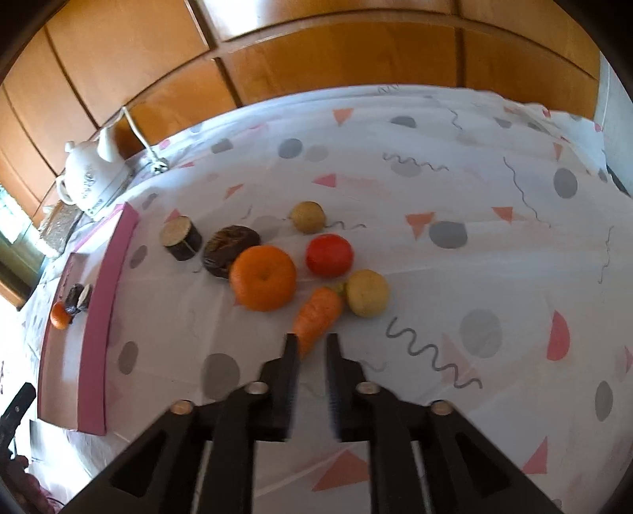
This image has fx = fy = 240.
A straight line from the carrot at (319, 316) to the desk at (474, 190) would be 0.18 m long.
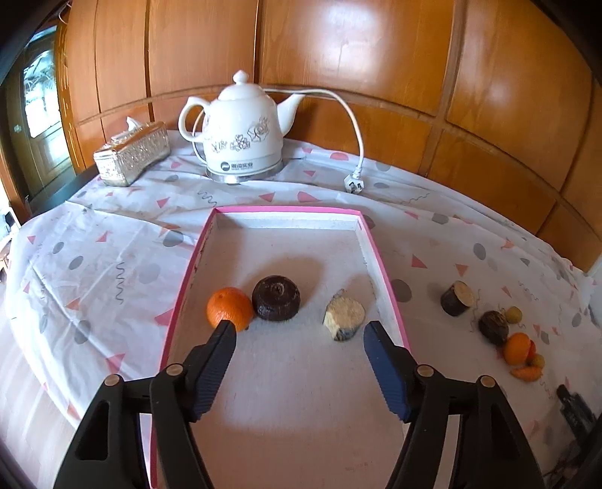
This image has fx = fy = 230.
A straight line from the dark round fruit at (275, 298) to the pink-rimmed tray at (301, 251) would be 0.09 m long.
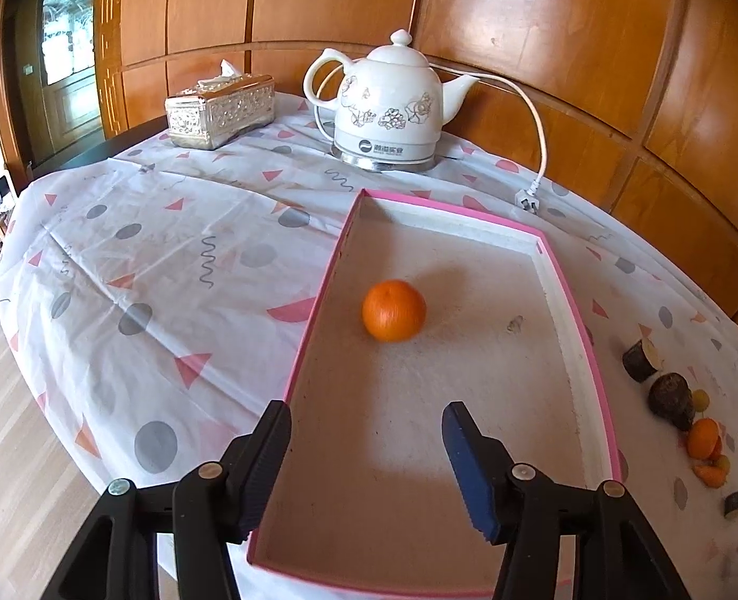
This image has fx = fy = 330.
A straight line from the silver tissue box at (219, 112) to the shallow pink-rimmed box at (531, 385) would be 0.53 m long.
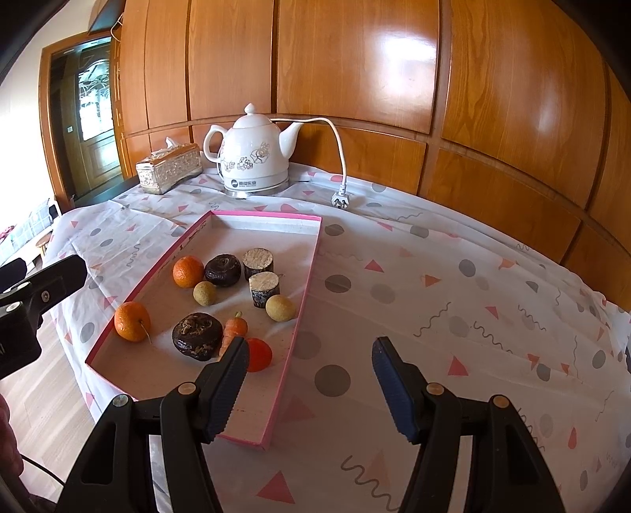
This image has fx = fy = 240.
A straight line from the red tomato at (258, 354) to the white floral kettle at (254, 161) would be 0.38 m long.
